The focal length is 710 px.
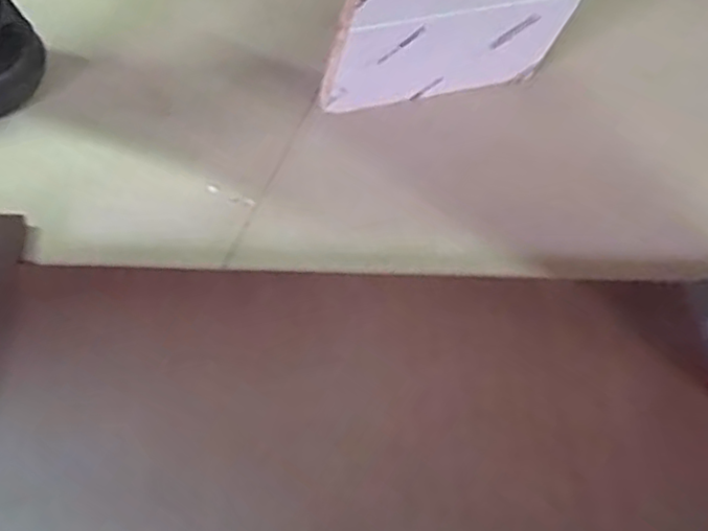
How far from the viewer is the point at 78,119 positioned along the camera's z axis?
563 mm

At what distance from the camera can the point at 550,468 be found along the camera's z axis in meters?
0.515

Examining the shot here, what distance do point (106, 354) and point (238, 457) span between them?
111mm

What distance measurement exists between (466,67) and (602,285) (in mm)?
213

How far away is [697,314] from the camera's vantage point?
59.1 centimetres

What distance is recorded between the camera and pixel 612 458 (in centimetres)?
53.8

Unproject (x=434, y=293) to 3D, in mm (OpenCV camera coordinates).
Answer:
(54, 20, 561)

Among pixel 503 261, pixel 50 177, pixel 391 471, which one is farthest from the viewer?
pixel 503 261

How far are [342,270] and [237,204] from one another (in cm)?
9.8

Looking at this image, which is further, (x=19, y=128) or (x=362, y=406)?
(x=19, y=128)

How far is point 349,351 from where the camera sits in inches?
20.00

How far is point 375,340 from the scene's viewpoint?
518mm

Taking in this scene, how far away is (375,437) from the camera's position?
0.485 m

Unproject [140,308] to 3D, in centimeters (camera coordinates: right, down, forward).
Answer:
(-15.1, 3.1, 48.2)

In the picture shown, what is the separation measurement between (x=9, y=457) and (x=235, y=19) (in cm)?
45.6

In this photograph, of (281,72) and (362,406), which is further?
(281,72)

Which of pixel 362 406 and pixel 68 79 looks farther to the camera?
pixel 68 79

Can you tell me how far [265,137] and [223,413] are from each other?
0.252 m

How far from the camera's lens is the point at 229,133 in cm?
59.7

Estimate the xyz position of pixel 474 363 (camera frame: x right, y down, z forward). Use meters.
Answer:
(0.077, 0.068, 0.533)

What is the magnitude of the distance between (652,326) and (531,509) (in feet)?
0.568

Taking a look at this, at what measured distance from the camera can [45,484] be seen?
404 mm

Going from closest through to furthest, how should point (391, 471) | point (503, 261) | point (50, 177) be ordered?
point (391, 471) < point (50, 177) < point (503, 261)
